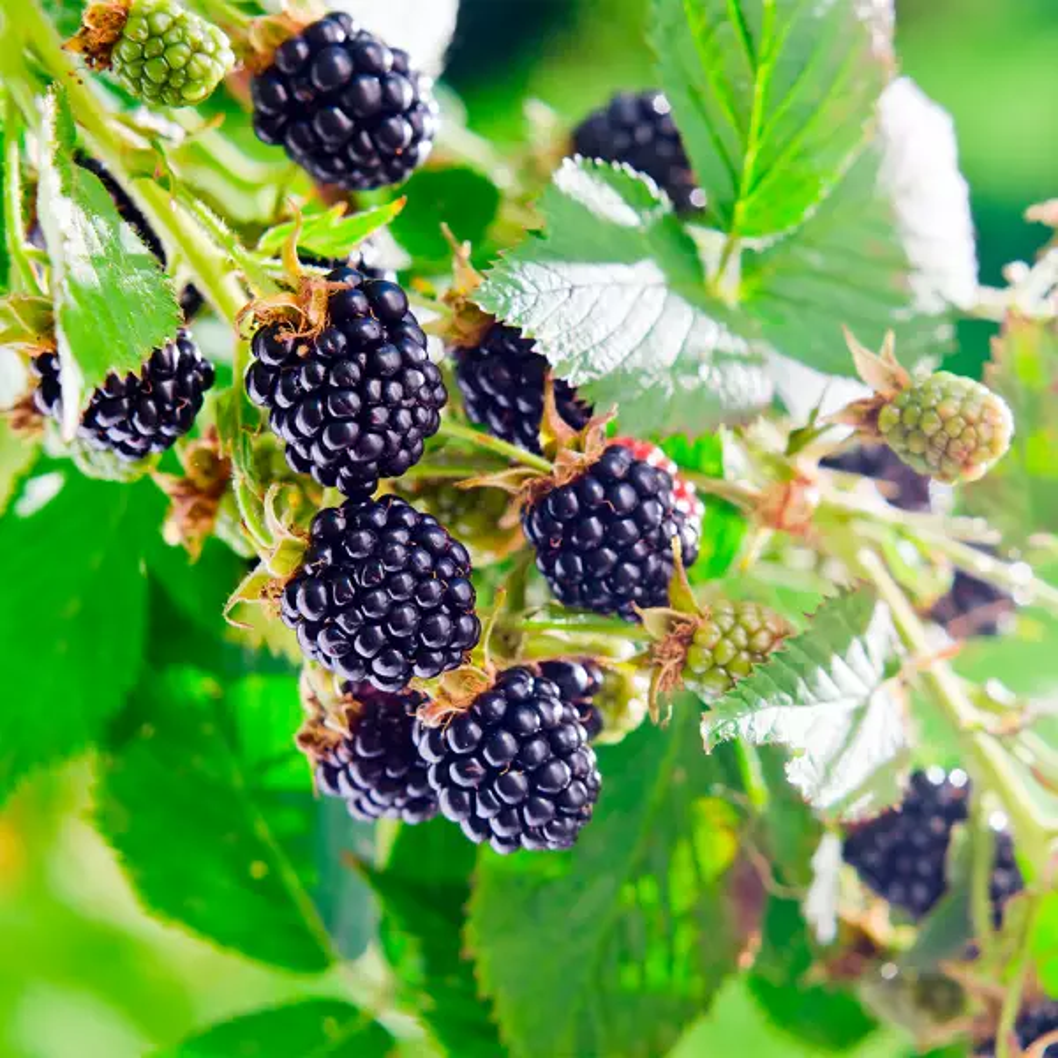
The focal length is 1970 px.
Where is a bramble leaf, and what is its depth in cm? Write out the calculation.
Pixel: (616, 908)
Endpoints: (524, 1057), (693, 711)
Span in the image = √((693 − 524)² + (1057 − 711)²) = 385 px
Actual span ≈ 5.1 cm
Distance = focal length × actual span / span in the image = 1970 × 5.1 / 385 = 26.1 cm
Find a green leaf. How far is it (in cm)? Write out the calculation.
Pixel: (94, 274)
Endpoints: (55, 87), (119, 372)
Span in the image = √((119 − 55)² + (372 − 87)²) = 292 px
Actual span ≈ 2.9 cm
Distance = focal length × actual span / span in the image = 1970 × 2.9 / 292 = 19.6 cm
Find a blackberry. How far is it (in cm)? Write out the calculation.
Pixel: (351, 387)
Endpoints: (346, 494), (357, 272)
Span in the image = √((357 − 346)² + (494 − 272)²) = 222 px
Actual span ≈ 2.3 cm
Distance = focal length × actual span / span in the image = 1970 × 2.3 / 222 = 20.4 cm
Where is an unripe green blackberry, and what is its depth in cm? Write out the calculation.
Pixel: (947, 427)
Endpoints: (879, 420), (1011, 434)
Span in the image = √((1011 − 879)² + (434 − 420)²) = 133 px
Actual span ≈ 1.6 cm
Distance = focal length × actual span / span in the image = 1970 × 1.6 / 133 = 23.7 cm
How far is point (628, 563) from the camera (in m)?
0.22
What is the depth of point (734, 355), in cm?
24.3
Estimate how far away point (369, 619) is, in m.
0.20
